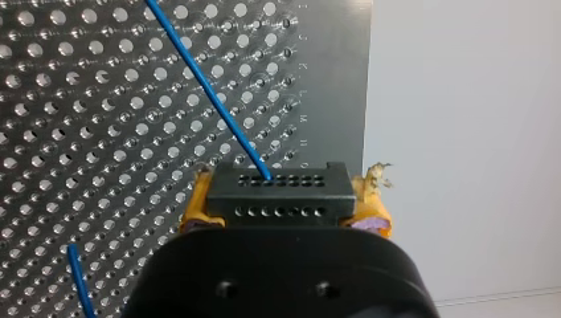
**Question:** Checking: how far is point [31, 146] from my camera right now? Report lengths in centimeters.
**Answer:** It's about 30.5 cm away.

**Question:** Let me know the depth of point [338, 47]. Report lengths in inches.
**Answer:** It's about 11.7 in away.

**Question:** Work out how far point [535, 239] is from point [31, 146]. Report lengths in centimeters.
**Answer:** Best guess: 56.1 cm.

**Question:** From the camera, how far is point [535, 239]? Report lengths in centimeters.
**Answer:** I'd estimate 50.7 cm.

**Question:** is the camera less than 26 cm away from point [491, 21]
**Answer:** No.

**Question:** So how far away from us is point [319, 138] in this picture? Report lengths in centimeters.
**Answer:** It's roughly 32.6 cm from the lens.

